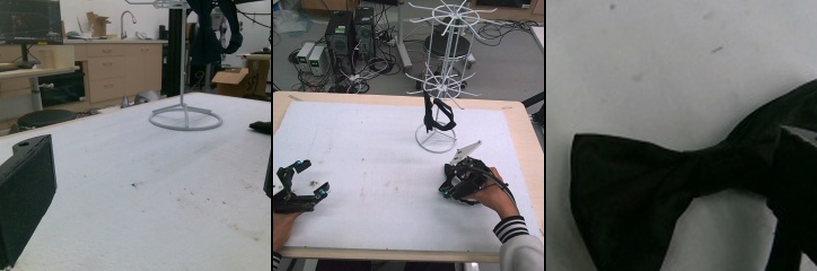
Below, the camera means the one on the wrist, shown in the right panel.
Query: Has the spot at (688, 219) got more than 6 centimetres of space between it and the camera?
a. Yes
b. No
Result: a
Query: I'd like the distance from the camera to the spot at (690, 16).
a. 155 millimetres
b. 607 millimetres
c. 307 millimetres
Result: a
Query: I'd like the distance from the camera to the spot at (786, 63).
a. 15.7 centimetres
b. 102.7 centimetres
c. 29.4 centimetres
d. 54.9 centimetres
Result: a
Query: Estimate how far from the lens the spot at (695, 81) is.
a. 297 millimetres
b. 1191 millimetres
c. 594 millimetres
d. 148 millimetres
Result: d
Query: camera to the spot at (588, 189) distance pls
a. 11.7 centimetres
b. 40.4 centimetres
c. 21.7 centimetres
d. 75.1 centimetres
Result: a
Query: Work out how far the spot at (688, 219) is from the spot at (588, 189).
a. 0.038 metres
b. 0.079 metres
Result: a
